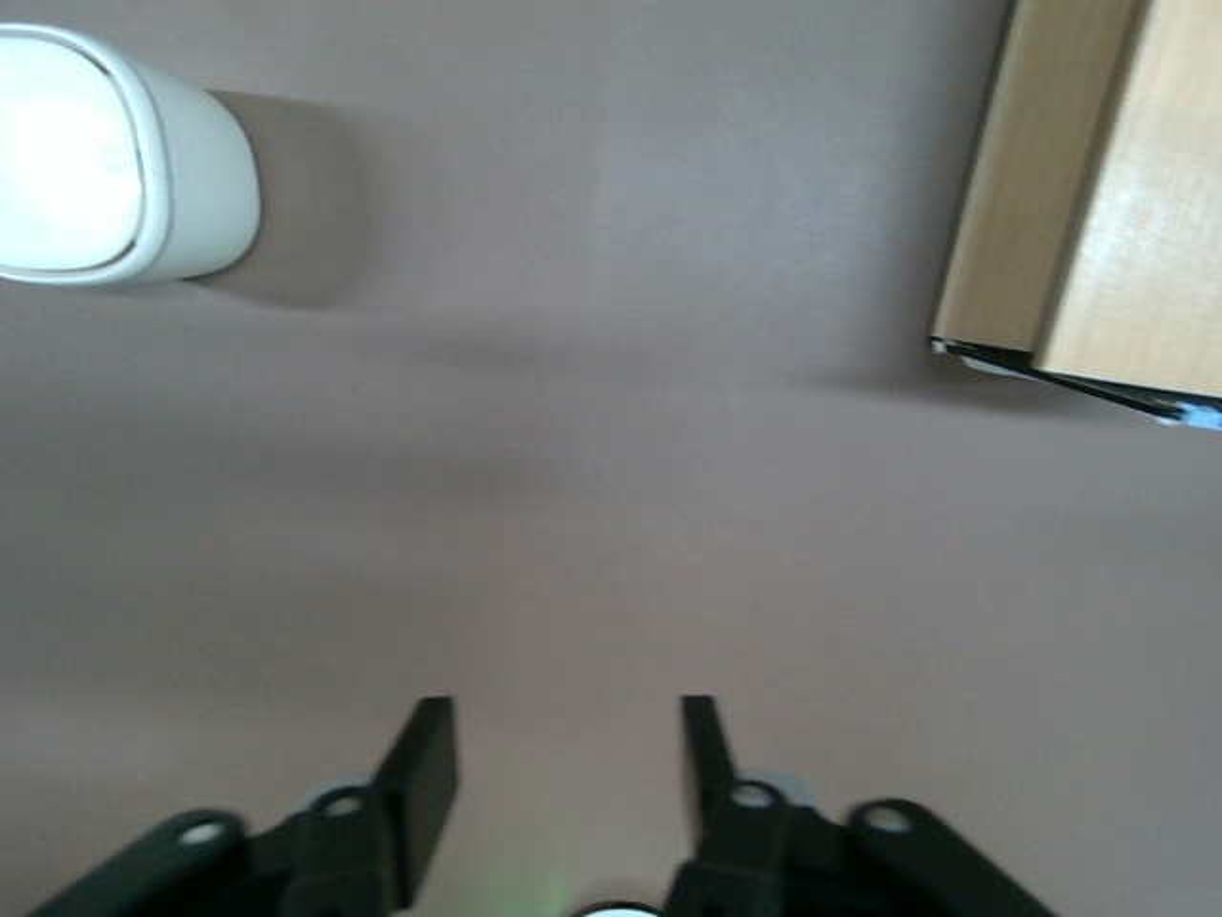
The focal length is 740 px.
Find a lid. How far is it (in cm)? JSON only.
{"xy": [69, 157], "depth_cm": 38.8}
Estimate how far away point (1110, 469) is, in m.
0.570
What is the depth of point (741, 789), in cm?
11.4
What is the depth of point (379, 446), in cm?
57.0
